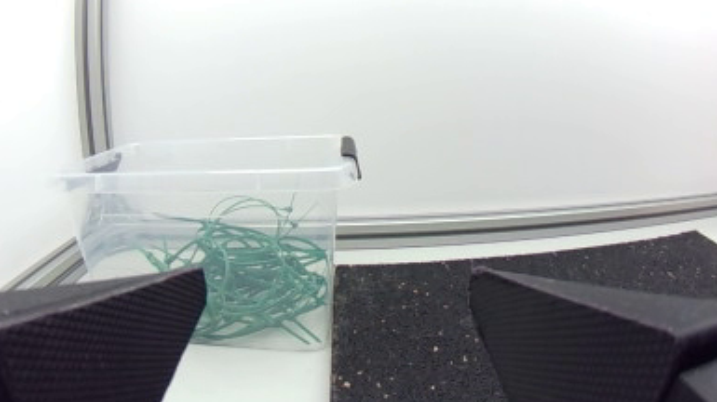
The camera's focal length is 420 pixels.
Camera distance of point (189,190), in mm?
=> About 306 mm
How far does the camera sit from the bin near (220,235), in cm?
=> About 32.6 cm
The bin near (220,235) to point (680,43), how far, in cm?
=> About 82.7 cm
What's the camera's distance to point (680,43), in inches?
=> About 23.0 in
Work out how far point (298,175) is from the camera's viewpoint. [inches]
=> About 11.9 in
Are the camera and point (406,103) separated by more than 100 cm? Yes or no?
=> No
